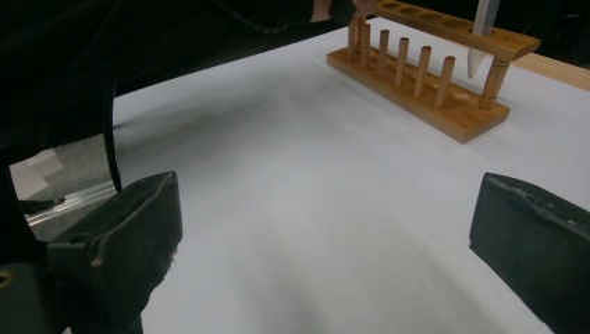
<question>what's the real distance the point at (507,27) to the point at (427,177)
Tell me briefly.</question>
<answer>It's about 56.3 inches.</answer>
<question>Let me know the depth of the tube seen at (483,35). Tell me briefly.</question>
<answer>Depth: 11.1 inches.</answer>
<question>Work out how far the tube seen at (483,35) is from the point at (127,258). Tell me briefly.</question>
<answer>Around 13.3 inches, point to point.</answer>
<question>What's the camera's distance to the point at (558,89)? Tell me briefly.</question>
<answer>The depth is 13.8 inches.</answer>
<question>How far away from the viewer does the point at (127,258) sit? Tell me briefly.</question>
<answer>Roughly 2.5 inches.</answer>
